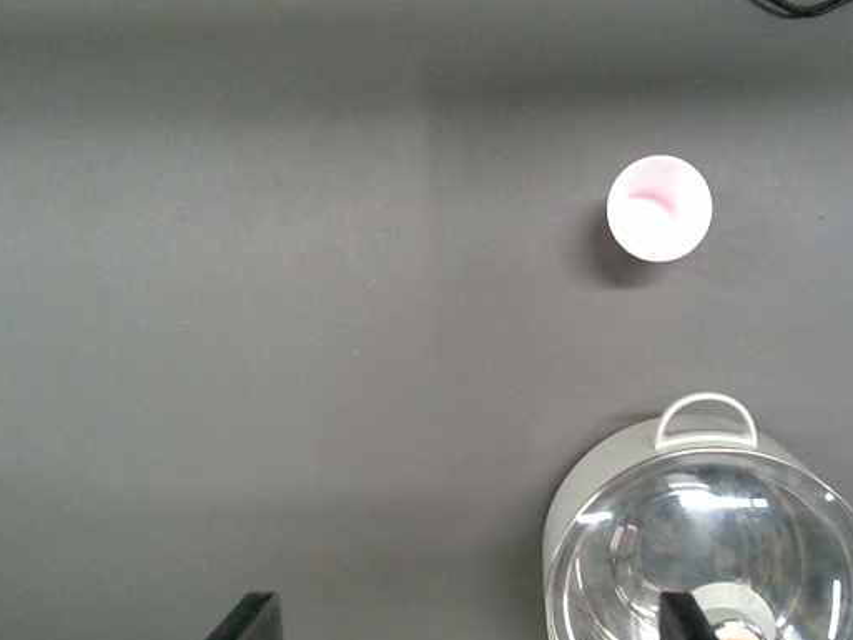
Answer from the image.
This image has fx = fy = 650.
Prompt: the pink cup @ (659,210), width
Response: It's about 0.079 meters across.

